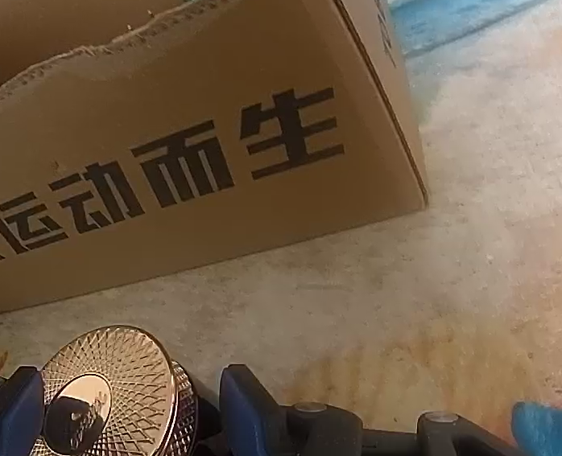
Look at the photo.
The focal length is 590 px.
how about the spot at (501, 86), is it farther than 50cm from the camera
No.
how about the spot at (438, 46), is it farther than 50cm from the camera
No.
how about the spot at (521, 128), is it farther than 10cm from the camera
Yes.
